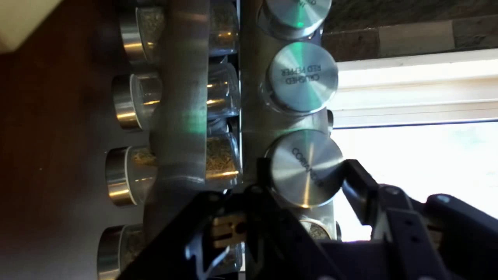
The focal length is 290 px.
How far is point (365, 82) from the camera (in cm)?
41.8
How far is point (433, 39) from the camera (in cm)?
40.1
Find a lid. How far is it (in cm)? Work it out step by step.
Location: (306, 175)
Endpoints: (305, 129), (307, 207)
Size in pixels = √((307 - 305)² + (207 - 129)²) = 78 px
Actual size ≈ 4.2 cm
Distance = focal length × actual size / size in pixels = 290 × 4.2 / 78 = 15.6 cm
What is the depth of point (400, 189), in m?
0.124
